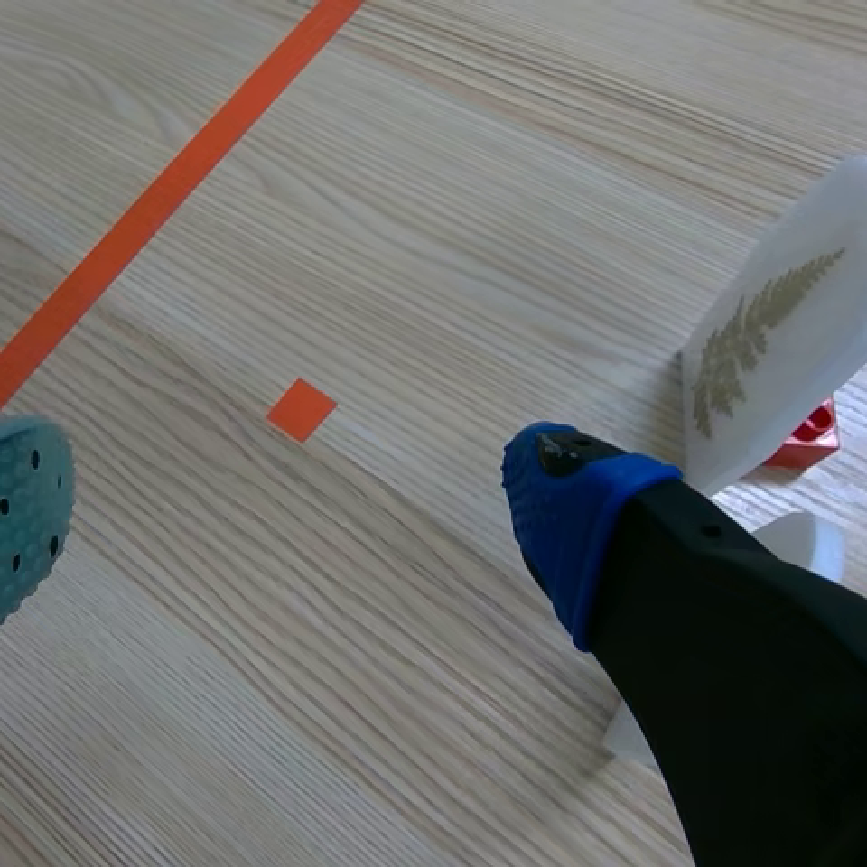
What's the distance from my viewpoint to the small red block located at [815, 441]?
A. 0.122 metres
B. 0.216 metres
B.

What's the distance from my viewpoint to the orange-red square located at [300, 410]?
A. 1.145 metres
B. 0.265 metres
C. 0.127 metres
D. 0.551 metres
B.

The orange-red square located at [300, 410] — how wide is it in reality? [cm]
1.8 centimetres

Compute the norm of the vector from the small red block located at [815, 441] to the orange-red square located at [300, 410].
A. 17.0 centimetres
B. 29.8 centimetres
A.

